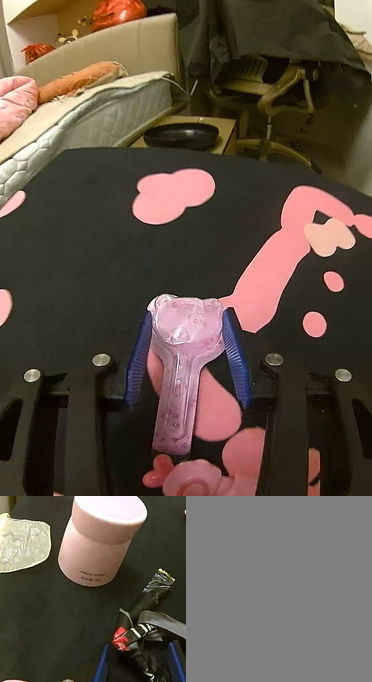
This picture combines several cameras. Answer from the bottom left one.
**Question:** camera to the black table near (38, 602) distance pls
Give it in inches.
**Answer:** Looks like 5.4 in.

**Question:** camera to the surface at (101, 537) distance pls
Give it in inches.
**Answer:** Looks like 4.6 in.

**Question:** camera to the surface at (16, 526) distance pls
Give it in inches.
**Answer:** Looks like 6.2 in.

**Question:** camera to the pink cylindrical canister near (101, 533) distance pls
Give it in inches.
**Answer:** Looks like 4.5 in.

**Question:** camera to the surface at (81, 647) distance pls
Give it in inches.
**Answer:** Looks like 5.0 in.

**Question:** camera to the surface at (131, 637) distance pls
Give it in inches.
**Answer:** Looks like 4.8 in.

